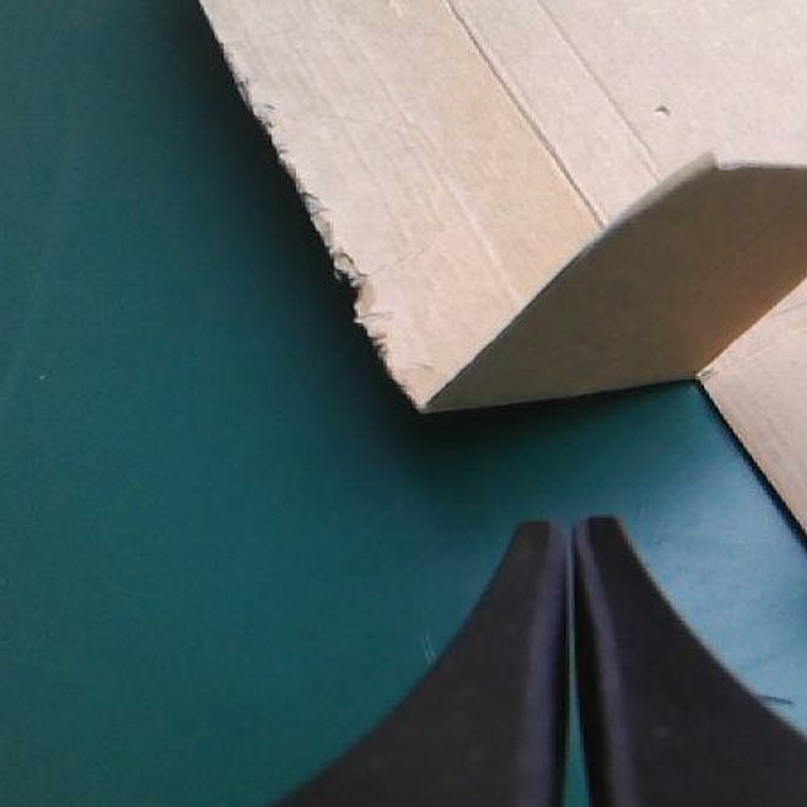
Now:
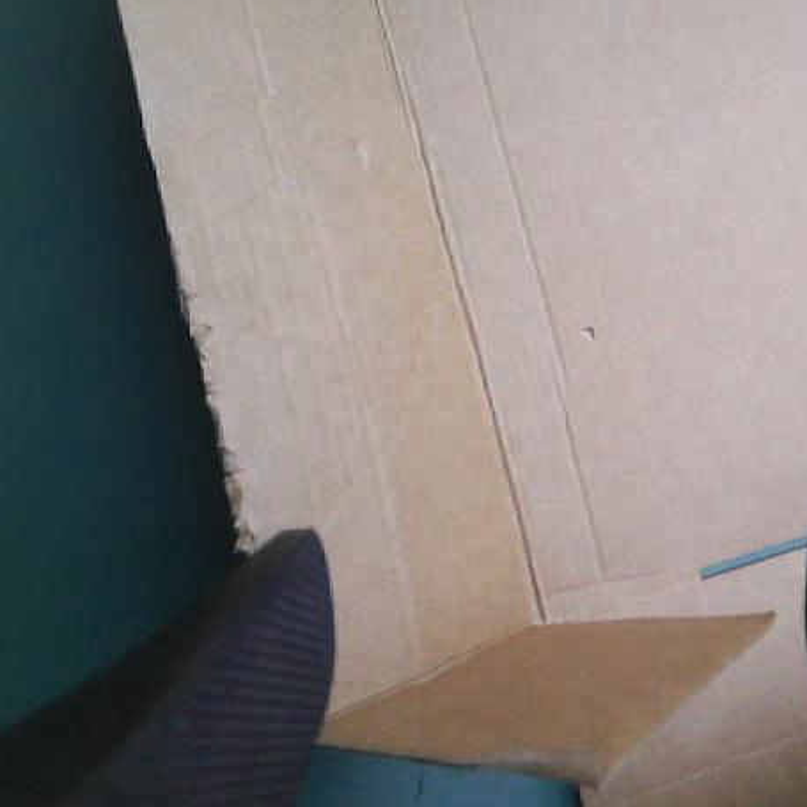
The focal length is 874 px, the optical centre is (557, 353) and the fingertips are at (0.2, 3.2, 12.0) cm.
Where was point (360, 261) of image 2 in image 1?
[411, 73]
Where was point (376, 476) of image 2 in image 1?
[469, 224]
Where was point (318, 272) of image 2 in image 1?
[370, 76]
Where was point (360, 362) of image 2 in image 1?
[429, 141]
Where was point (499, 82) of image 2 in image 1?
out of view
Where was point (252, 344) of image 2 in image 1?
[316, 120]
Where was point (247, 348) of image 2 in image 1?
[312, 122]
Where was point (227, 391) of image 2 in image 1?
[299, 151]
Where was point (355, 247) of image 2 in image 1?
[403, 64]
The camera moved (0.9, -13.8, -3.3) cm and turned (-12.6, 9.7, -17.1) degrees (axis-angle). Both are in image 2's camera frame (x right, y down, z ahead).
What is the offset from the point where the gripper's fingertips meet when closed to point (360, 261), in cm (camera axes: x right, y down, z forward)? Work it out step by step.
Match in image 1: (411, 73)
Lens distortion: small
With the camera's turn undone = (411, 73) rotated by (12.6, -9.7, 17.1) degrees = (365, -234)
Parallax in y = -234 - 261 = -495 px
Pixels from centre = -234 - 353 = -587 px
Depth = (focal length × move down - pixels from centre × move ahead) / parallax = (874 × (-13.8) - (-587) × (-3.3)) / (-495) = (-12061.2 - 1937.1) / (-495) = -13998.3 / (-495) = 28.3 cm
Right of the camera = (x - centre x) × depth / focal length = (360 - 557) × 28.3 / 874 = -6.4 cm
Down from the camera = (y - centre y) × depth / focal length = (261 - 353) × 28.3 / 874 = -3.0 cm
From the fingertips = (right, down, depth) - fingertips = (-6.4, -3.0, 28.3) - (0.2, 3.2, 12.0) = (-6.6, -6.2, 16.3) cm
Between the fingers? no
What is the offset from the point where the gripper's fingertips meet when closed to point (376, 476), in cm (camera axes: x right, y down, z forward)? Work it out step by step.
Match in image 1: (469, 224)
Lens distortion: small
With the camera's turn undone = (469, 224) rotated by (12.6, -9.7, 17.1) degrees = (383, -33)
Parallax in y = -33 - 476 = -509 px
Pixels from centre = -33 - 353 = -386 px
Depth = (focal length × move down - pixels from centre × move ahead) / parallax = (874 × (-13.8) - (-386) × (-3.3)) / (-509) = (-12061.2 - 1273.8) / (-509) = -13335 / (-509) = 26.2 cm
Right of the camera = (x - centre x) × depth / focal length = (376 - 557) × 26.2 / 874 = -5.4 cm
Down from the camera = (y - centre y) × depth / focal length = (476 - 353) × 26.2 / 874 = 3.7 cm
From the fingertips = (right, down, depth) - fingertips = (-5.4, 3.7, 26.2) - (0.2, 3.2, 12.0) = (-5.6, 0.5, 14.2) cm
Between the fingers? no
